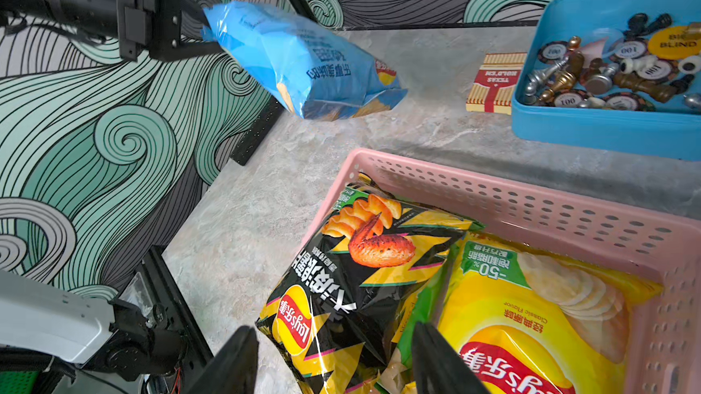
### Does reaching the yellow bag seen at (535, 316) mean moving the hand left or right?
right

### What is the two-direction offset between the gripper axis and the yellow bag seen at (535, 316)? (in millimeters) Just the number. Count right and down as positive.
(167, 102)

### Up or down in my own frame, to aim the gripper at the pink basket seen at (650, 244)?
down

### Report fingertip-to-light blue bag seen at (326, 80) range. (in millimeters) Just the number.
184

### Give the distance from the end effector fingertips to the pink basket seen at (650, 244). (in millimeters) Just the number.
310

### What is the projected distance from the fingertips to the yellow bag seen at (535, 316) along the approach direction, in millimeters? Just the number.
92

